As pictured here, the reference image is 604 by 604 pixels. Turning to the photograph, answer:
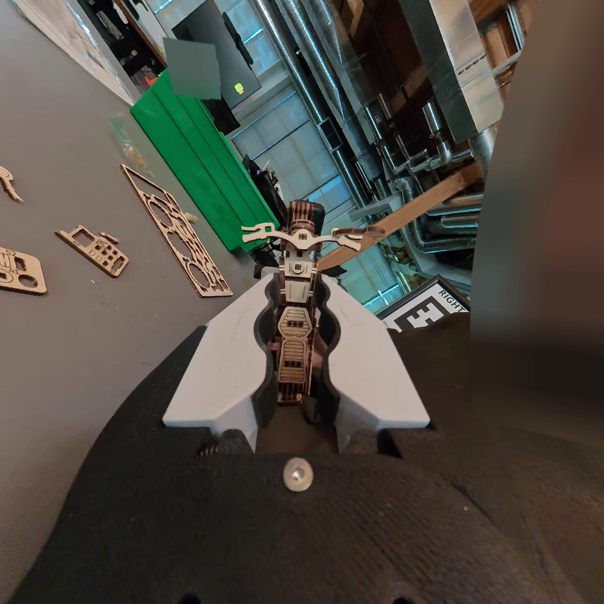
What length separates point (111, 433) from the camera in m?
0.06

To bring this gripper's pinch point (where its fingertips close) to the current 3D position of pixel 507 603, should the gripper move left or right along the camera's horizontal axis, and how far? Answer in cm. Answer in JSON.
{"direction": "right", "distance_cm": 3.0}

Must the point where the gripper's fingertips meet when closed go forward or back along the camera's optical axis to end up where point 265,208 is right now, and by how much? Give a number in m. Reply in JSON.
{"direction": "forward", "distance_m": 0.287}

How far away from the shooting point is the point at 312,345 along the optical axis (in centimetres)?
14.4

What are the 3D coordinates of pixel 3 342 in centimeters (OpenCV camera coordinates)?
(-11.7, 1.6, 10.0)

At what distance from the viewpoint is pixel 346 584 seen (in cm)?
3.8

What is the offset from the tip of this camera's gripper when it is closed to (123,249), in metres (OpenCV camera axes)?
(-0.140, -0.027, 0.045)

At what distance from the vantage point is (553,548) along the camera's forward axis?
0.452 ft

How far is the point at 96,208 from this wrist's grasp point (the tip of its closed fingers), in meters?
0.17

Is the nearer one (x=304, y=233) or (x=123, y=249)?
(x=304, y=233)

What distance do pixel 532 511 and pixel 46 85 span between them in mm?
497

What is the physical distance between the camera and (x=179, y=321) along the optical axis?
8.32 inches

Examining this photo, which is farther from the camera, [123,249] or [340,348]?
[123,249]

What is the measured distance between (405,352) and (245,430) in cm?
5.6

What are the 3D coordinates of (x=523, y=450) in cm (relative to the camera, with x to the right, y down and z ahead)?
(15.7, 10.5, 17.9)

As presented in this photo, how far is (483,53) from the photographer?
203.9 cm

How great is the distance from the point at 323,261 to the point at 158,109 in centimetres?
253.4

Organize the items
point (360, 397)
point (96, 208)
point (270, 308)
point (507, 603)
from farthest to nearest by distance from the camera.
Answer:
point (96, 208) → point (270, 308) → point (360, 397) → point (507, 603)

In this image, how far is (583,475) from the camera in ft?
0.52

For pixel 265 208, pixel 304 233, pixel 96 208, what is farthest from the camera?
pixel 265 208

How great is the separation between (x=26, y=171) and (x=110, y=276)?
76mm

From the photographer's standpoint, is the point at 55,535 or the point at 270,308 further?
the point at 270,308

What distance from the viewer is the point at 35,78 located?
0.22 meters

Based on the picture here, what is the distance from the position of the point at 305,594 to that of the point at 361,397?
0.04m

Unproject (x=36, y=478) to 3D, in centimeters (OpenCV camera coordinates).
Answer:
(-9.1, 6.1, 8.7)

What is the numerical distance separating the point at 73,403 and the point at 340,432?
0.12 meters

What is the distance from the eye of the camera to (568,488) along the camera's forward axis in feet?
0.51
